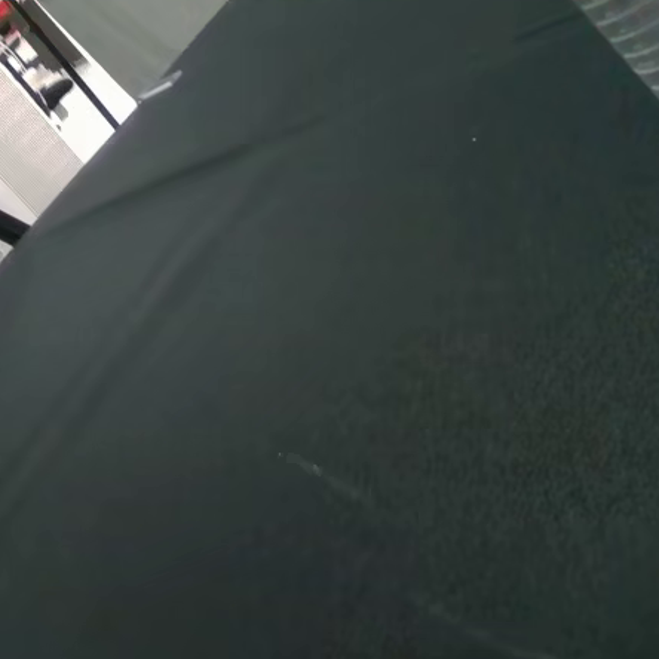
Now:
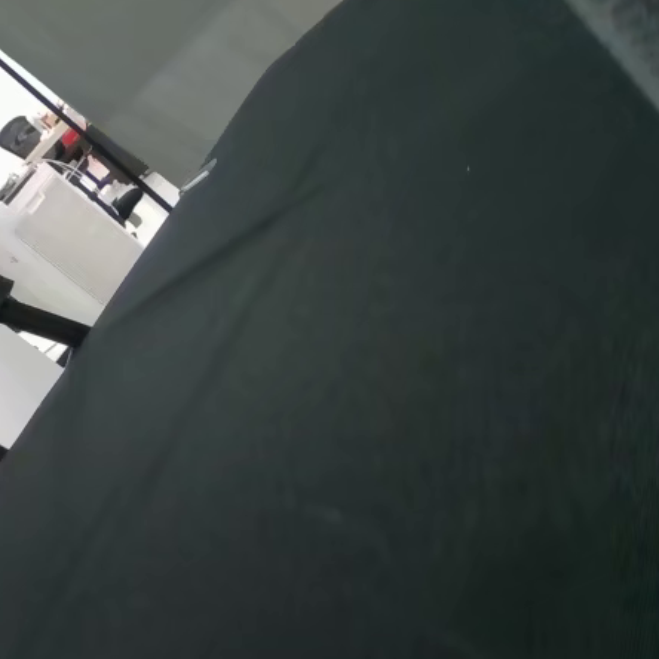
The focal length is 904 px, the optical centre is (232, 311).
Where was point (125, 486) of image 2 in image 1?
[64, 405]
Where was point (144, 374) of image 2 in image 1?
[89, 291]
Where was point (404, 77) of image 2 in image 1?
[397, 31]
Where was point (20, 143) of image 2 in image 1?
out of view
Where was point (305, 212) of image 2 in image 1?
[279, 153]
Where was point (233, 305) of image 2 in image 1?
[194, 236]
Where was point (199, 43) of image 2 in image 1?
out of view
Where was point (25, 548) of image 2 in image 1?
out of view
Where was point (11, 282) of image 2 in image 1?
out of view
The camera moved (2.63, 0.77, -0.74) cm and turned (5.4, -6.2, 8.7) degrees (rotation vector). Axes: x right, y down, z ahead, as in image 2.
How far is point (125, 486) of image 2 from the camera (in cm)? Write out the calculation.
Same point in image 1: (64, 405)
Lens distortion: small
Corrected for the turn = (64, 405) rotated by (-5.4, 6.2, -8.7) degrees = (184, 507)
Shift in x = 184 - 125 = 59 px
Pixels from centre = 184 - 232 = -48 px
Depth = (focal length × move right - pixels from centre × move ahead) / shift = (904 × 2.63 - (-48) × (-0.74)) / 59 = (2377.52 - 35.52) / 59 = 2342 / 59 = 39.7 cm
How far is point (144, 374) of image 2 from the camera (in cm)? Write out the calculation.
Same point in image 1: (89, 291)
Lens distortion: small
Corrected for the turn = (89, 291) rotated by (-5.4, 6.2, -8.7) degrees = (192, 390)
Shift in x = 192 - 144 = 48 px
Pixels from centre = 192 - 232 = -40 px
Depth = (focal length × move right - pixels from centre × move ahead) / shift = (904 × 2.63 - (-40) × (-0.74)) / 48 = (2377.52 - 29.6) / 48 = 2347.92 / 48 = 48.9 cm
